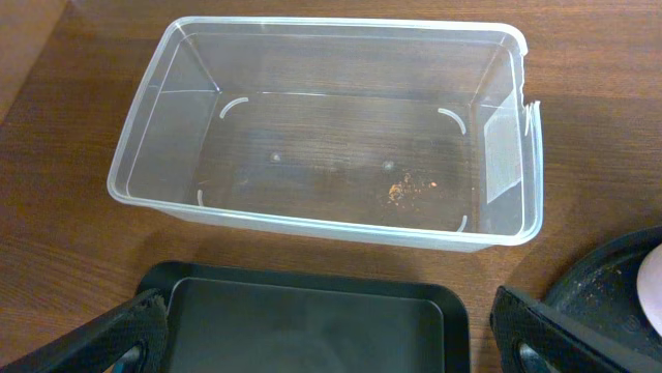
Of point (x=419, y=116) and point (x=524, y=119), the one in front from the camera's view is point (x=524, y=119).
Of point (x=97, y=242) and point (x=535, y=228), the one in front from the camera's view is point (x=535, y=228).
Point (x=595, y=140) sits thirty-four centimetres from the camera.
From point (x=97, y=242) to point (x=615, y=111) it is fifty-five centimetres.
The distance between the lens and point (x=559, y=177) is thirty-two centimetres.
